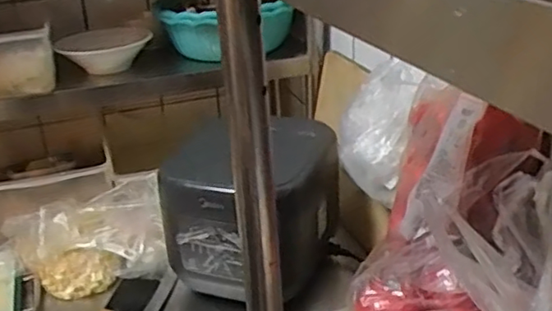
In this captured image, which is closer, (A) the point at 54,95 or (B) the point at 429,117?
(B) the point at 429,117

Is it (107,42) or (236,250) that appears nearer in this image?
(236,250)

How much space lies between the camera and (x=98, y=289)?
42.33 inches

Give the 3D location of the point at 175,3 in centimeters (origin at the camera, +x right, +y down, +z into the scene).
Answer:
(-22.6, -34.0, 139.5)

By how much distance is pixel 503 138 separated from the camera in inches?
26.21

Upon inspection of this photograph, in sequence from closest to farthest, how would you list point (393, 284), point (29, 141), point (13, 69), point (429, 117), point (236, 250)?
point (393, 284)
point (429, 117)
point (236, 250)
point (13, 69)
point (29, 141)

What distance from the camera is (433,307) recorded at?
1.975 ft

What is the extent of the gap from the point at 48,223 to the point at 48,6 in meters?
0.555

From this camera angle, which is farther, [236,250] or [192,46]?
[192,46]

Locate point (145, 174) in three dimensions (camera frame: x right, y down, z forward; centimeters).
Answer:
(-25.3, 3.6, 120.5)

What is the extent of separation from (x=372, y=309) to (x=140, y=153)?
994mm

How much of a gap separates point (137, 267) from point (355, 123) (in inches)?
18.30

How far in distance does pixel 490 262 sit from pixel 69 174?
2.885 feet

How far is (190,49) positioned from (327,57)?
0.934ft

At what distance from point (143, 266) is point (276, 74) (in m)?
0.482

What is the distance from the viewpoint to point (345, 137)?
0.955 m

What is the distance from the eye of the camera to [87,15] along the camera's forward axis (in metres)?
1.499

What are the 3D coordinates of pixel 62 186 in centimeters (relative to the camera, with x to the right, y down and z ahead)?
(-41.8, 6.0, 121.0)

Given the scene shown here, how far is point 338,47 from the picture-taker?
48.61 inches

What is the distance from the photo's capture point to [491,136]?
0.659 metres

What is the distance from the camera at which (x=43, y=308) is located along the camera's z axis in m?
1.050

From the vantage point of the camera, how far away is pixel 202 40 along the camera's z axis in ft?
4.139

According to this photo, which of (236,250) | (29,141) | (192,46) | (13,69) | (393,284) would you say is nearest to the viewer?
(393,284)
